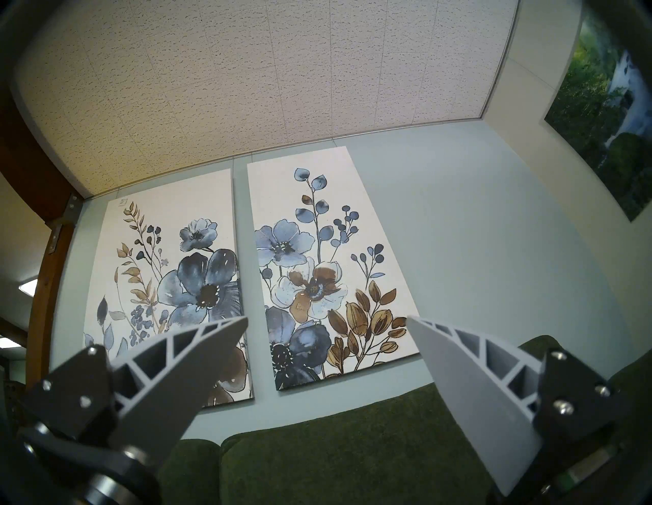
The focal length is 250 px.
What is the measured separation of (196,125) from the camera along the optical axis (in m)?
1.33

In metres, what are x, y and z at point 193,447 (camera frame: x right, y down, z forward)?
(-0.330, 0.487, 0.528)

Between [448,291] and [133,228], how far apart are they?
1.63m

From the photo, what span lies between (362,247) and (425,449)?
0.81 metres

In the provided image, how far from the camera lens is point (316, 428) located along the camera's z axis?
0.55 meters

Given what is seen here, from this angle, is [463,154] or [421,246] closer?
[421,246]

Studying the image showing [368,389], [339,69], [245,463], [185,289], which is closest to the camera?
[245,463]

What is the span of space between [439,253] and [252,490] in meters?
1.13

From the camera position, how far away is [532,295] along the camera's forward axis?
1039mm

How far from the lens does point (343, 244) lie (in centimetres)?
115.2

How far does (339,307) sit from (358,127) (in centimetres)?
125.0

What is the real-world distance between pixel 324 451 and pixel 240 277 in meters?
0.79

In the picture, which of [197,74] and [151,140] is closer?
[197,74]

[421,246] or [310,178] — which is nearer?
[421,246]

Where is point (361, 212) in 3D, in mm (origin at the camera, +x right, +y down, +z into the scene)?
(184, -207, 1241)

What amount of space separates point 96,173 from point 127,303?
38.87 inches

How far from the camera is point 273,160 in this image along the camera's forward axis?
143.7 centimetres

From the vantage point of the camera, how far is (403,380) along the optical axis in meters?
0.89

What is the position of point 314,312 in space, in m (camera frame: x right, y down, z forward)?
(-0.040, 0.241, 1.001)

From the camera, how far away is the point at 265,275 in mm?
1084

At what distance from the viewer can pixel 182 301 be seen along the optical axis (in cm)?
103.0

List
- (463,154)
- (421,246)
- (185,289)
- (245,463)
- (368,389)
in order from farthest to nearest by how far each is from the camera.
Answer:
(463,154) → (421,246) → (185,289) → (368,389) → (245,463)

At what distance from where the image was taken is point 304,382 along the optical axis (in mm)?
874
